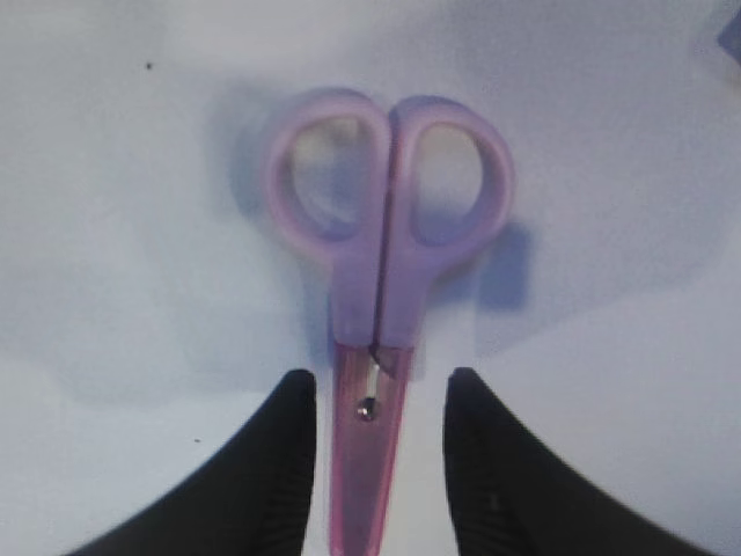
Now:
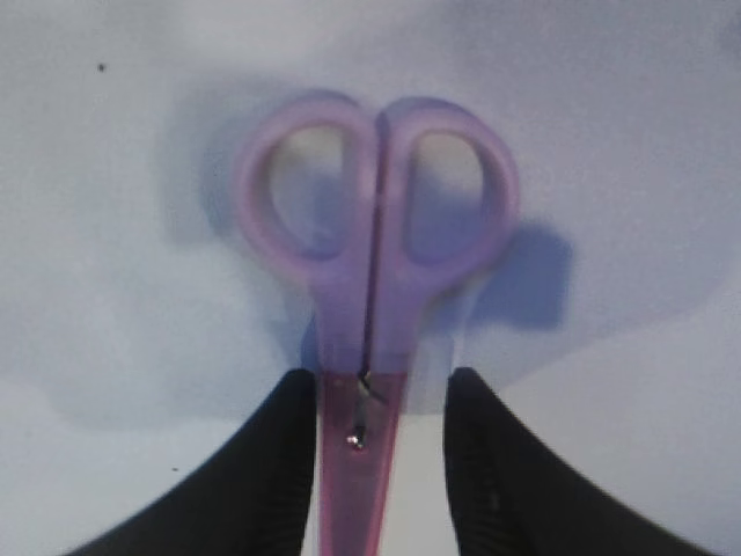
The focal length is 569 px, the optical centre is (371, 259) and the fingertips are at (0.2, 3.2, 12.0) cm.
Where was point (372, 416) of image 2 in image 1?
[381, 388]
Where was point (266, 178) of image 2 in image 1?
[290, 168]
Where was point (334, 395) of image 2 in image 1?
[346, 367]
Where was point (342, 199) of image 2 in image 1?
[356, 187]
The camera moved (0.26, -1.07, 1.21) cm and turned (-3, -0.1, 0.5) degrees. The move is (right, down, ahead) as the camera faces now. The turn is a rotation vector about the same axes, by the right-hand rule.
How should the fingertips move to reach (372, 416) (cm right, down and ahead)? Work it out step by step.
Match in image 1: (381, 388)
Lens distortion: small
Corrected for the turn = (381, 388) rotated by (3, 0.1, -0.5) degrees = (383, 357)
Parallax in y = 357 - 416 = -59 px
Pixels from centre = 357 - 259 = 98 px
Depth = (focal length * move down - pixels from centre * move ahead) / parallax = (569 * (-1.07) - 98 * 1.21) / (-59) = (-608.83 - 118.58) / (-59) = -727.41 / (-59) = 12.3 cm
Right of the camera = (x - centre x) * depth / focal length = (372 - 371) * 12.3 / 569 = 0.0 cm
Down from the camera = (y - centre y) * depth / focal length = (416 - 259) * 12.3 / 569 = 3.4 cm
Offset = (right, down, depth) - fingertips = (0.0, 3.4, 12.3) - (0.2, 3.2, 12.0) = (-0.2, 0.2, 0.3) cm
Between the fingers? yes
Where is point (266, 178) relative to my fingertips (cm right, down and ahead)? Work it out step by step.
Match in image 1: (290, 168)
Lens distortion: small
Corrected for the turn = (290, 168) rotated by (3, 0.1, -0.5) degrees = (289, 138)
Parallax in y = 138 - 178 = -40 px
Pixels from centre = 138 - 259 = -121 px
Depth = (focal length * move down - pixels from centre * move ahead) / parallax = (569 * (-1.07) - (-121) * 1.21) / (-40) = (-608.83 - (-146.41)) / (-40) = -462.42 / (-40) = 11.6 cm
Right of the camera = (x - centre x) * depth / focal length = (266 - 371) * 11.6 / 569 = -2.1 cm
Down from the camera = (y - centre y) * depth / focal length = (178 - 259) * 11.6 / 569 = -1.7 cm
Offset = (right, down, depth) - fingertips = (-2.1, -1.7, 11.6) - (0.2, 3.2, 12.0) = (-2.3, -4.9, -0.4) cm
Between the fingers? no
